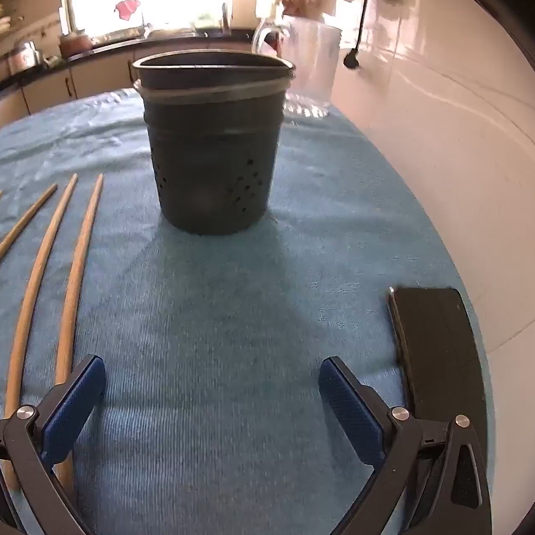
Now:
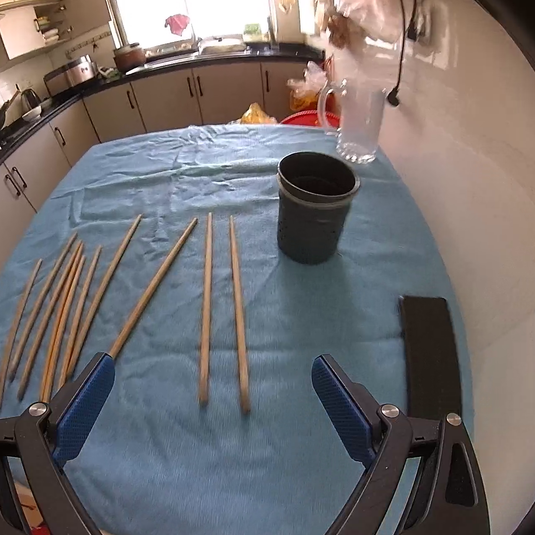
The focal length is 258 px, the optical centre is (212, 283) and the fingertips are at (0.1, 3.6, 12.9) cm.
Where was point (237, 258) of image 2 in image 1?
[87, 233]
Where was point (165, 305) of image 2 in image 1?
out of view
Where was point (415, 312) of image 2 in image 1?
[414, 308]
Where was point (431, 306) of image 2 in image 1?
[439, 299]
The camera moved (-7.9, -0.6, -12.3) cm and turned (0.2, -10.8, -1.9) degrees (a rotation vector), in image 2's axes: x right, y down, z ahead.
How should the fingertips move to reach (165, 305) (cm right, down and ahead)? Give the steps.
In image 1: out of view, so can't triangulate
Depth ≈ 27.2 cm
Right of the camera = (x - centre x) · depth / focal length = (165 - 212) · 27.2 / 258 = -5.0 cm
Down from the camera = (y - centre y) · depth / focal length = (305 - 283) · 27.2 / 258 = 2.3 cm
From the fingertips = (right, down, depth) - fingertips = (-5.0, 2.3, 27.2) - (0.1, 3.6, 12.9) = (-5.1, -1.3, 14.3) cm
If I closed now, would that point be between the fingertips? no
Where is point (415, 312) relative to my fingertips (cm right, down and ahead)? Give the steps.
In image 1: (414, 308)
Lens distortion: too large to triangulate
Depth ≈ 21.3 cm
Right of the camera ≈ 21.9 cm
Down from the camera ≈ 3.1 cm
From the fingertips = (right, down, depth) - fingertips = (21.9, 3.1, 21.3) - (0.1, 3.6, 12.9) = (21.8, -0.5, 8.4) cm
If I closed now, would that point be between the fingertips? no
